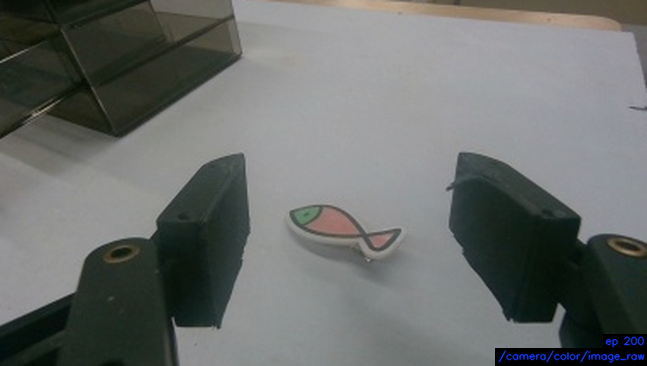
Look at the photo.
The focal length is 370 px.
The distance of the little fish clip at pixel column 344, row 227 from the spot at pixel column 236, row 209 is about 2.9 inches.
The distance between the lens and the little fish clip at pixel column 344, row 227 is 6.3 inches.
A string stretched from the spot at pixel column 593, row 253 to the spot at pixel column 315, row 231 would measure 4.3 inches.
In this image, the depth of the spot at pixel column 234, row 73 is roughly 11.8 inches.
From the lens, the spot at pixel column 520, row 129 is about 8.6 inches away.
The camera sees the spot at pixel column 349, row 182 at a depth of 7.6 inches.
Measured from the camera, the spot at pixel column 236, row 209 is 3.6 inches away.
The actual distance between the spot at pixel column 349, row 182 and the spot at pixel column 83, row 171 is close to 6.2 inches.
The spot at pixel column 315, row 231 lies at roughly 6.3 inches from the camera.
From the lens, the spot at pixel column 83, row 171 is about 8.5 inches away.
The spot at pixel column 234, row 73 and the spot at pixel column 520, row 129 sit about 8.4 inches from each other.
